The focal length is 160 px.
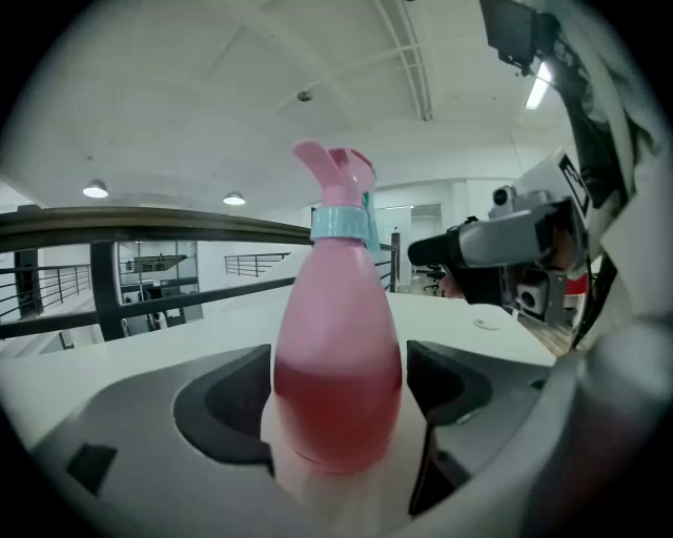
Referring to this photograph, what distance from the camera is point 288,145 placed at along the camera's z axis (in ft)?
8.686

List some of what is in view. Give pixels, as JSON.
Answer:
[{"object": "light-blue collar", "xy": [339, 223]}]

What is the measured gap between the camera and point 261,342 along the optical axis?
280 millimetres
